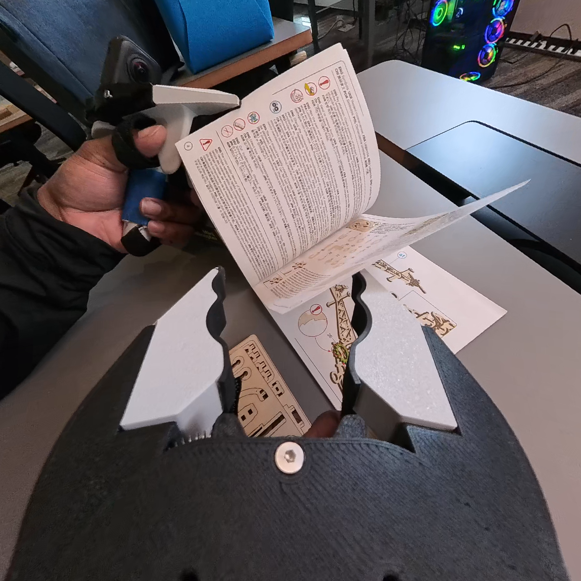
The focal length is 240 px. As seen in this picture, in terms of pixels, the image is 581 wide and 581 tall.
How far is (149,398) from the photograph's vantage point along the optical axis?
65mm

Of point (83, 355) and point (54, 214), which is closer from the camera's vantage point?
point (54, 214)

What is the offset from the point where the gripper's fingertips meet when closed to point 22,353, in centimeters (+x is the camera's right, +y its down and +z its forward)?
(-24.5, 7.2, 7.1)

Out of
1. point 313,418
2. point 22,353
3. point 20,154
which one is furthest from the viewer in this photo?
point 20,154

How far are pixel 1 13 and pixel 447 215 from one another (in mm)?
1017

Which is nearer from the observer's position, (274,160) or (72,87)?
(274,160)

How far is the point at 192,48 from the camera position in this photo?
70.6cm

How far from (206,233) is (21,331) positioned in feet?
0.606

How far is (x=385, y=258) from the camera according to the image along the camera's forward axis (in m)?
0.227

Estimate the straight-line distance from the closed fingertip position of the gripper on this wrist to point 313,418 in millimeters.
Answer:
107

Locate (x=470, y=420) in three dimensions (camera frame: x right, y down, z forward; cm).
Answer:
(4.6, 3.3, 6.2)

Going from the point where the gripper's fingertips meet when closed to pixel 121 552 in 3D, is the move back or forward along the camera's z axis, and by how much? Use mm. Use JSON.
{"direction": "back", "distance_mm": 114}

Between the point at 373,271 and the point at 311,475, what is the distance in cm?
19.6

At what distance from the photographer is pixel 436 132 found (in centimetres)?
31.1

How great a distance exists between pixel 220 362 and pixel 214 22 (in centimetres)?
99.9

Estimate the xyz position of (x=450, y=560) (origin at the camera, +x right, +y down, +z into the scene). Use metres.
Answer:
(0.026, 0.043, 0.039)

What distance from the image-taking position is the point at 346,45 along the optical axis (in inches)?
109.50

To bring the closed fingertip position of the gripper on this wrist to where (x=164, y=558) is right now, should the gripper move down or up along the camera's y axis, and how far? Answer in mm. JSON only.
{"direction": "down", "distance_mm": 57}

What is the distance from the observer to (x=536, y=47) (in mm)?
1764

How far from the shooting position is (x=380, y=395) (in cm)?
6.7

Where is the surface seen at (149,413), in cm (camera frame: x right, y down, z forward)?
(-3.6, 3.1, 6.2)

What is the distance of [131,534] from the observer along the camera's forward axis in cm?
4.0

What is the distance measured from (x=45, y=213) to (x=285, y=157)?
0.654 ft

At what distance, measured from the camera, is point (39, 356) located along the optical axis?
242 mm

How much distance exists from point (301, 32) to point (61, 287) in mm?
969

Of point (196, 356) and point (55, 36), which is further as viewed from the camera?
point (55, 36)

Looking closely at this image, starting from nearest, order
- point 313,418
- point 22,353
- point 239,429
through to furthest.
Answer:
point 239,429 < point 313,418 < point 22,353
